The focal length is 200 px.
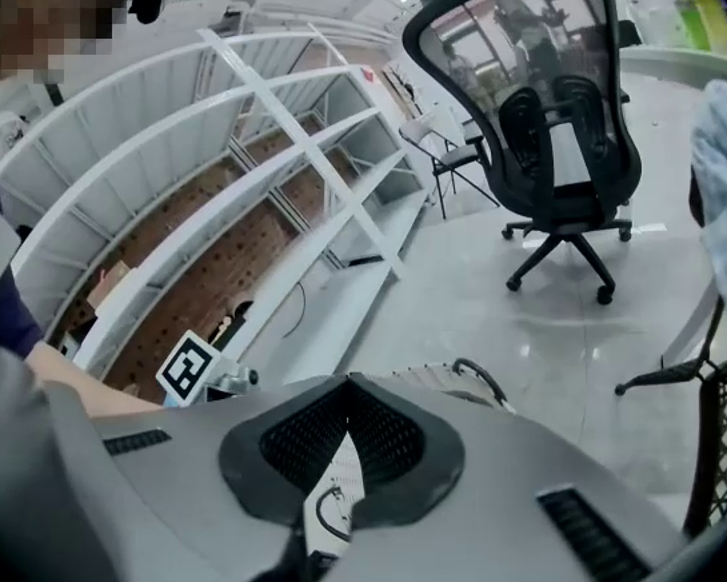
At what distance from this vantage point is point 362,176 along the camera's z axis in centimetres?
161.1

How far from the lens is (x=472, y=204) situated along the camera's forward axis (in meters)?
1.392

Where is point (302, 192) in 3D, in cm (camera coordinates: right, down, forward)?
(-50.2, -80.6, 150.0)

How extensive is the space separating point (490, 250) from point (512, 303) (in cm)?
39.0

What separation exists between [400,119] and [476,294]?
1.748 m

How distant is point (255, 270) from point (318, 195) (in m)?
0.853

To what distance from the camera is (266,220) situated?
131.4 centimetres

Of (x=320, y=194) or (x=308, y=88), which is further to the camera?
(x=320, y=194)

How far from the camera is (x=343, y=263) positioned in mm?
1693

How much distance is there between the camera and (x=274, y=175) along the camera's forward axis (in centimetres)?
95.7

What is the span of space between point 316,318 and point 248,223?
2.657 ft

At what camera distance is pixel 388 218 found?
5.554 ft

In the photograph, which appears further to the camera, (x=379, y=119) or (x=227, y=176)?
(x=379, y=119)

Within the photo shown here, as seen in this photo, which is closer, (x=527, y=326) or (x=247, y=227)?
(x=527, y=326)

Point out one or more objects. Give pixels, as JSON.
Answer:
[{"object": "black office chair", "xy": [548, 107]}]

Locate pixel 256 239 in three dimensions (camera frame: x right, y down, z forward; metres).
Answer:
(-0.747, -0.354, 1.272)

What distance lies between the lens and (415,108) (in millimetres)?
2607

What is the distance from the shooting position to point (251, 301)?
2.585 ft
